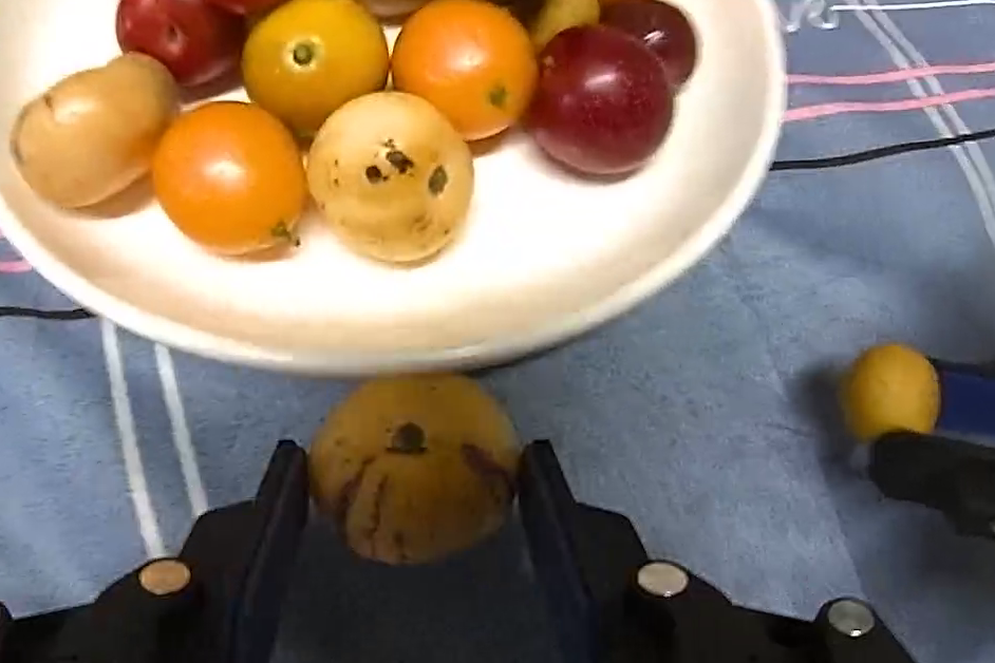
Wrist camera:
Of the large yellow fruit at pixel <412, 468> or the small yellow fruit at pixel <887, 392>, which would a right-moving sweep hit last?
Answer: The small yellow fruit
Interpolating halfway from the large yellow fruit at pixel <412, 468> toward the small yellow fruit at pixel <887, 392>, is the new point to the left or right of where you started?
Answer: Right
